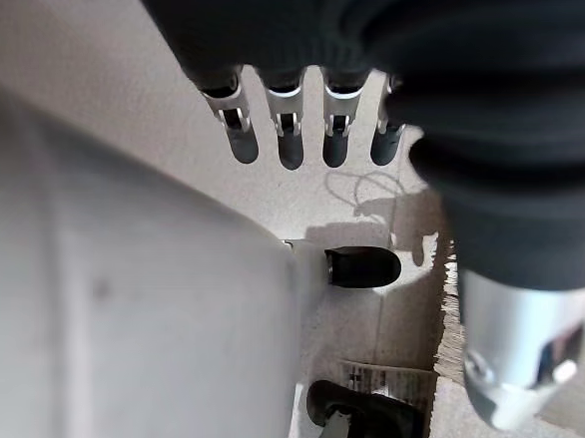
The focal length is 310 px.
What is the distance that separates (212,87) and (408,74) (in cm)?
7.9

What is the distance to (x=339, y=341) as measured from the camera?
0.551m

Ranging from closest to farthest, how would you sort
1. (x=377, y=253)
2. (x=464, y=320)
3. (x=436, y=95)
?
(x=436, y=95)
(x=464, y=320)
(x=377, y=253)

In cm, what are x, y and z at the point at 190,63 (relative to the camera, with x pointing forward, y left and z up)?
(9.8, 3.1, 4.7)

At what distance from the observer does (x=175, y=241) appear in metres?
0.135

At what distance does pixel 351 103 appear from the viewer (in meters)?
0.153

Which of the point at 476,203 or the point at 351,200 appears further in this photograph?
the point at 351,200

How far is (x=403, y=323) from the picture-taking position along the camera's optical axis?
535 millimetres

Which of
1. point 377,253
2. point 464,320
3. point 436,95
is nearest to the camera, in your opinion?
point 436,95

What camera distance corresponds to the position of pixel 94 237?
103 mm

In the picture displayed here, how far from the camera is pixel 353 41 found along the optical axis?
0.072m

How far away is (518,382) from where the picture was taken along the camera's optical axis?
0.097 meters

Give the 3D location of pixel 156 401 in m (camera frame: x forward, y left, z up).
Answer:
(0.110, 0.050, -0.066)

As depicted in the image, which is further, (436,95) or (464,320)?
(464,320)

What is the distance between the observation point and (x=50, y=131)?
0.364 ft

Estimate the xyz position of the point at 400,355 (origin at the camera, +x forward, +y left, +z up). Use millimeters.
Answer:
(525, -186, -236)

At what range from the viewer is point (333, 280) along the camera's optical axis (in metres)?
0.535

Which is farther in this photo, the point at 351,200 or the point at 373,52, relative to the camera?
the point at 351,200

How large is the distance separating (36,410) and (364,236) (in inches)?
21.30

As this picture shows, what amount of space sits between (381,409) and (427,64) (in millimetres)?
526

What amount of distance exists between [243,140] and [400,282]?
46.9cm

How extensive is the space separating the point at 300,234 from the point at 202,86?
496 millimetres

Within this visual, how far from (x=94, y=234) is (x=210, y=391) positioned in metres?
0.085
